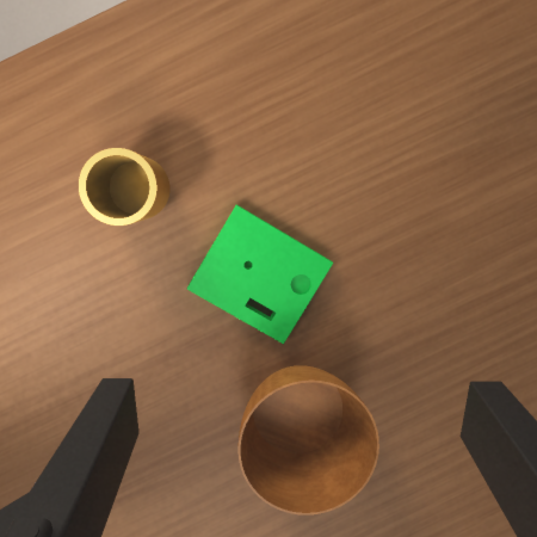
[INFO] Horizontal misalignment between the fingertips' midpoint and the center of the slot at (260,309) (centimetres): 3.3
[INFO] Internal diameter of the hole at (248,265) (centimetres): 0.7
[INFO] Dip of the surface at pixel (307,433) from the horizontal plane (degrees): 0
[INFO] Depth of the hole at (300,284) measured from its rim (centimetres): 0.4
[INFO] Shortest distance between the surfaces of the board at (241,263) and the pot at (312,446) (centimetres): 1.9
